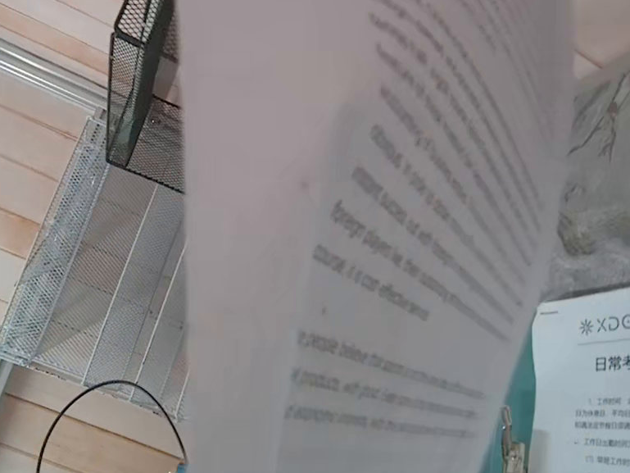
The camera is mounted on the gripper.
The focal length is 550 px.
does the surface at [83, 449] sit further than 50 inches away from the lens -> no
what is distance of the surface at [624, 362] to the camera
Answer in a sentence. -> The camera is 15.0 inches from the surface at [624, 362].
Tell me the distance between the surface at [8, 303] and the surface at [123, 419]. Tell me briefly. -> Somewhere around 9.4 inches.
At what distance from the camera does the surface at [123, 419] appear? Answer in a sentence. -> The depth is 31.6 inches.
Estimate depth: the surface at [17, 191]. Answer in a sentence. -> It's roughly 30.6 inches from the lens.
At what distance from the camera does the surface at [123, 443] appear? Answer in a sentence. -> The camera is 31.4 inches from the surface at [123, 443].
